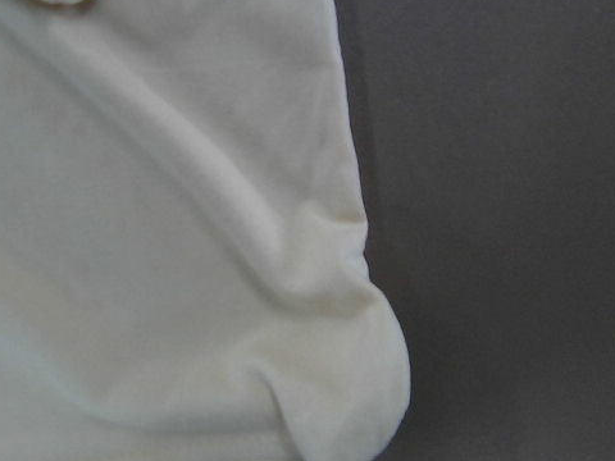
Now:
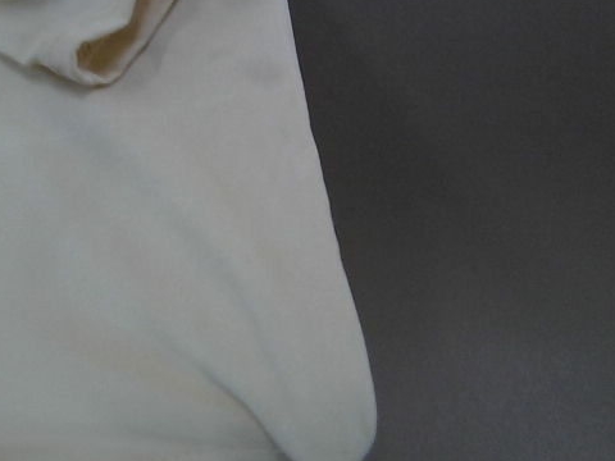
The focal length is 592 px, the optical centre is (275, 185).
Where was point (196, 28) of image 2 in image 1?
out of view
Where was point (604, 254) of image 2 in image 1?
out of view
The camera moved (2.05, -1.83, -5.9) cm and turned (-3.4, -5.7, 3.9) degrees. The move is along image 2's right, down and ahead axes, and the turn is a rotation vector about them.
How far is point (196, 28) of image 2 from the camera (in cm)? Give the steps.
In image 1: out of view, so can't triangulate
Depth by eye ~ 22.5 cm
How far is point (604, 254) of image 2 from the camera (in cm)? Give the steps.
In image 1: out of view, so can't triangulate
Depth by eye ~ 21.7 cm
